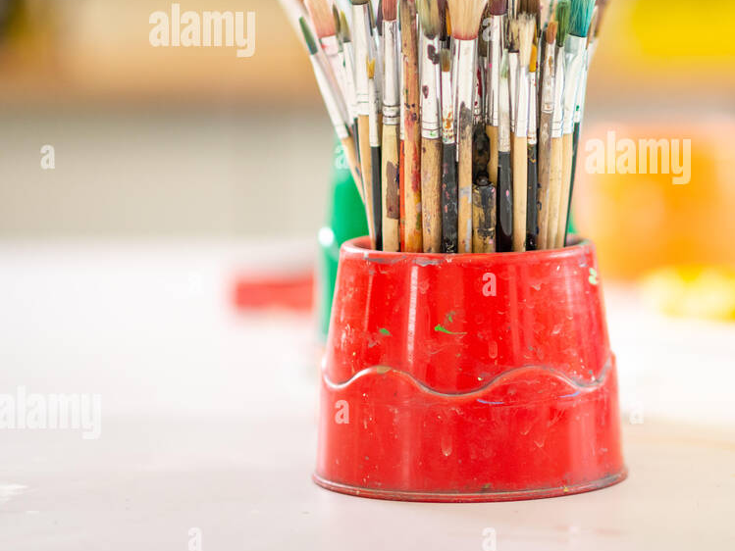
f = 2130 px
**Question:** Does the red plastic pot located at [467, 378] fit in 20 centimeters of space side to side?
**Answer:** Yep

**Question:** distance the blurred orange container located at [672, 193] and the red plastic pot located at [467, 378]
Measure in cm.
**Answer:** Around 56.8 centimeters

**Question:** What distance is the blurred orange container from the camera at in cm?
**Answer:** Around 121.9 centimeters

